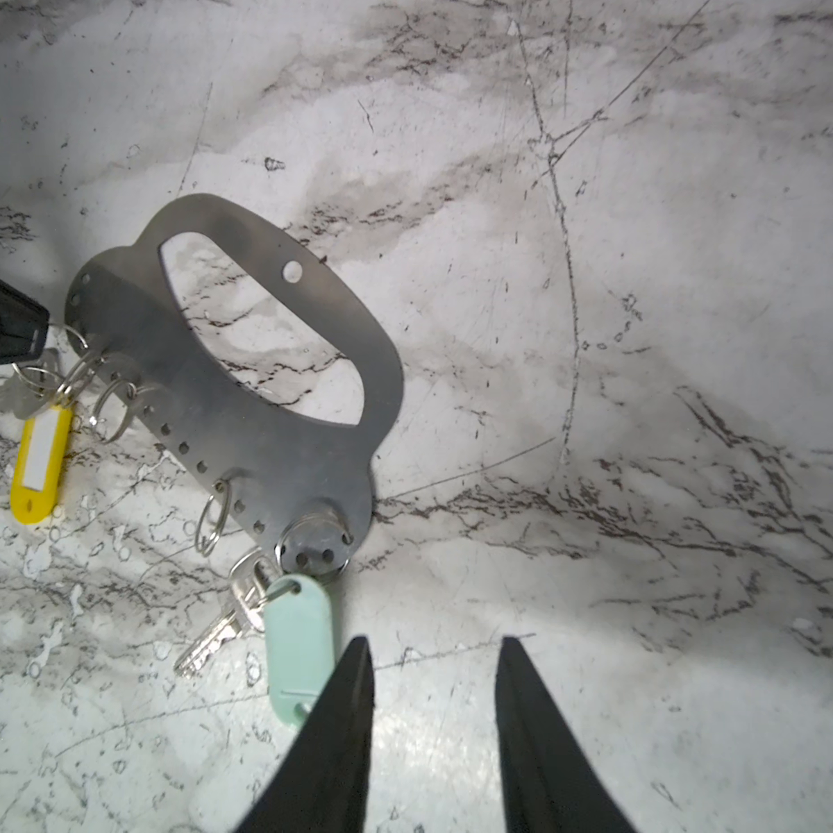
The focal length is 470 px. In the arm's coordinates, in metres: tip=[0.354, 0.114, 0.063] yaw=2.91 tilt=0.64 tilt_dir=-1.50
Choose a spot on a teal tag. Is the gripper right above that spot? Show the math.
Teal tag: at (297, 614)
Where the gripper would land: (467, 597)
Offset right in the image ≈ -0.056 m
Offset up in the image ≈ -0.008 m
Image right, in the arm's axes = (cos(yaw), sin(yaw)) = (cos(2.91), sin(2.91)) = (-0.973, 0.230)
Image up, in the arm's axes = (-sin(yaw), cos(yaw)) = (-0.230, -0.973)
Move = offset right · image right + offset up · image up = -0.056 · (-0.973, 0.230) + (-0.008) · (-0.230, -0.973) = (0.056, -0.005) m
Target = tip + move = (0.354, 0.114) + (0.056, -0.005) = (0.410, 0.109) m
Distance to move = √(0.056² + (-0.005)²) = 0.056 m
Lined up (within 0.02 m)? 0.056 ≥ 0.02, so no
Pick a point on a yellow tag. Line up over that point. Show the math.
Yellow tag: at (47, 429)
Where the gripper would land: (467, 597)
Offset right in the image ≈ -0.158 m
Offset up in the image ≈ 0.050 m
Image right, in the arm's axes = (cos(yaw), sin(yaw)) = (cos(2.91), sin(2.91)) = (-0.973, 0.230)
Image up, in the arm's axes = (-sin(yaw), cos(yaw)) = (-0.230, -0.973)
Move = offset right · image right + offset up · image up = -0.158 · (-0.973, 0.230) + 0.050 · (-0.230, -0.973) = (0.142, -0.085) m
Target = tip + move = (0.354, 0.114) + (0.142, -0.085) = (0.496, 0.029) m
Distance to move = √(0.142² + (-0.085)²) = 0.165 m
Lined up before moving (within 0.02 m)? 0.165 ≥ 0.02, so no
